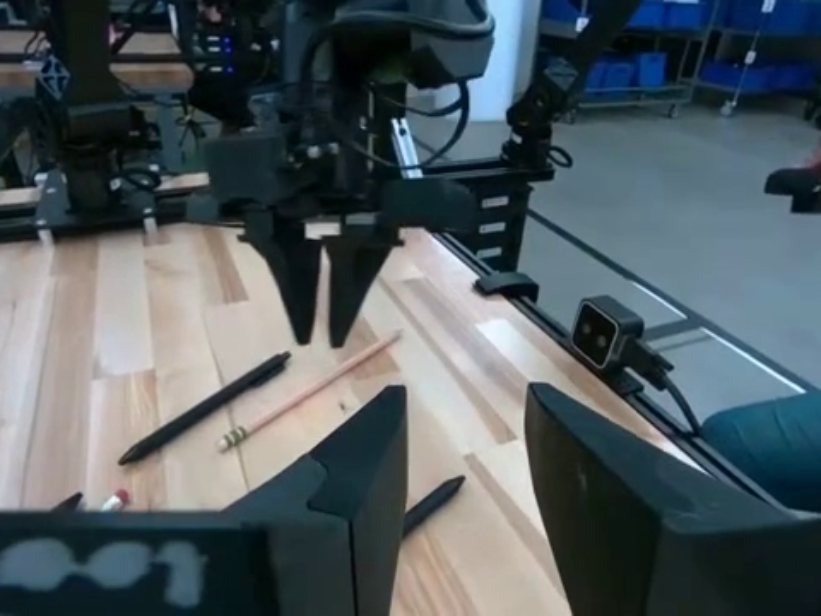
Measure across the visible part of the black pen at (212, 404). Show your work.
Actual size ≈ 14.1 cm
Edges: (119, 463), (290, 356)
Apparent size = √((290 - 119)² + (463 - 356)²) = 202 px
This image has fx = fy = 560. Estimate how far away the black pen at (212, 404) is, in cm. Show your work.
Depth = focal length × actual size / apparent size = 560 × 14.1 / 202 = 39.1 cm
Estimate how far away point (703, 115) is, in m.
5.50
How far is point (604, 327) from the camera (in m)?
0.44
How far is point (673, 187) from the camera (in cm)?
380.7
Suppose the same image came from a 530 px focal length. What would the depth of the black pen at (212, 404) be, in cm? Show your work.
Depth = focal length × actual size / apparent size = 530 × 14.1 / 202 = 37.0 cm
